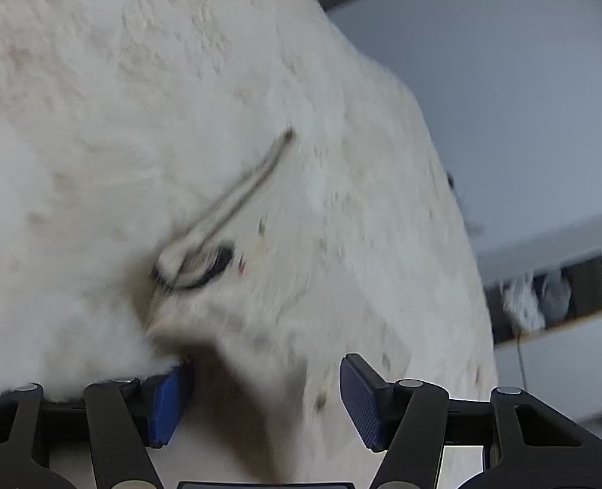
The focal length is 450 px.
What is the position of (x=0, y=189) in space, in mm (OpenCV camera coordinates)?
(-69, -13, 87)

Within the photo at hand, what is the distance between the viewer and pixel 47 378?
0.090 meters

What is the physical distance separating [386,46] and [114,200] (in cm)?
253.5

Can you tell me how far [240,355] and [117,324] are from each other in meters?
0.037

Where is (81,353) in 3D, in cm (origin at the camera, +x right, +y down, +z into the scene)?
(-5.4, 2.7, 9.9)

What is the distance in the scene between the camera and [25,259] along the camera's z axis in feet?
0.294

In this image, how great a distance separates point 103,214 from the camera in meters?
0.113

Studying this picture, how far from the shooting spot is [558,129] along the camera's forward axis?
2.074 m

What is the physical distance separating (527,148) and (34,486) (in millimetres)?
2491

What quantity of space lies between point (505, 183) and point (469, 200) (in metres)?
0.219

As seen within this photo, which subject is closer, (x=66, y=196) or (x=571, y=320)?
(x=66, y=196)

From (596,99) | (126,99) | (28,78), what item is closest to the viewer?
(28,78)

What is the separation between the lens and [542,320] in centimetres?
205.5

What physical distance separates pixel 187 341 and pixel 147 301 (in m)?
0.016

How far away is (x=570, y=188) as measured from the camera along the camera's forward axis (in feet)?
6.699

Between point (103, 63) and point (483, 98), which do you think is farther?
point (483, 98)

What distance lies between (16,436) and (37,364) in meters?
0.027

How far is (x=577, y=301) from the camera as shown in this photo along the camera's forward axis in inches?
80.78

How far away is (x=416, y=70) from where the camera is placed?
7.618ft

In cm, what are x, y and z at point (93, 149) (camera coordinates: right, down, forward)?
(-5.8, -2.7, 11.4)

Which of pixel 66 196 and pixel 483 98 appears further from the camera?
pixel 483 98

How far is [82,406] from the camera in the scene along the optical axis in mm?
84

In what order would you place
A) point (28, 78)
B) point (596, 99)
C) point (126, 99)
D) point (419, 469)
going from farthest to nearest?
point (596, 99) → point (126, 99) → point (28, 78) → point (419, 469)
